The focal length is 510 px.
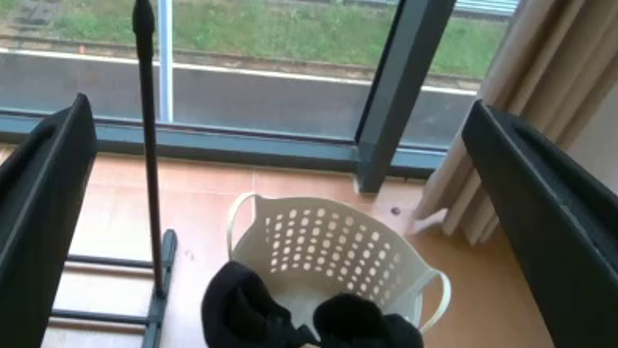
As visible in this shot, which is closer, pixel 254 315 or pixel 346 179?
pixel 254 315

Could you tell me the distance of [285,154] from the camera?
155.7cm

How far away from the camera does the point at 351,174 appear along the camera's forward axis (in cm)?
162.4

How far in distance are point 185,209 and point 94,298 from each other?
1.094 ft

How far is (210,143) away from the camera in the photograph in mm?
1525

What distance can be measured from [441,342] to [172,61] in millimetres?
1022

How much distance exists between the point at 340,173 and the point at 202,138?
17.35 inches

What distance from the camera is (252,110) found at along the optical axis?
154.7cm

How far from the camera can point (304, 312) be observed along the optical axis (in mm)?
1244

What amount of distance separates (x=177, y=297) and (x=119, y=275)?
0.16m

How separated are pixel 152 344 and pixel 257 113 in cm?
73.1

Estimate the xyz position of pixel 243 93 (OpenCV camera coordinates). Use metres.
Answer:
(-0.197, -0.241, 1.492)

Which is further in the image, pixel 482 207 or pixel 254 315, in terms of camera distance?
pixel 482 207

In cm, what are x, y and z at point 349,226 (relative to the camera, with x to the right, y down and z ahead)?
(8.8, 11.7, 118.9)

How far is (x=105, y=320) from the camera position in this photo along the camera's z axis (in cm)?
116.1

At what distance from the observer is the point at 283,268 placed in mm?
1266

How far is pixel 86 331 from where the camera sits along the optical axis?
1.15m

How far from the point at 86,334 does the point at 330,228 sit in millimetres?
620

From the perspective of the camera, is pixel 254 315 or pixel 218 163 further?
pixel 218 163

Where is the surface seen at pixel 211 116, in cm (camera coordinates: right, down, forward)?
(-30.2, -17.8, 154.8)

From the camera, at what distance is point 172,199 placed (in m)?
1.41
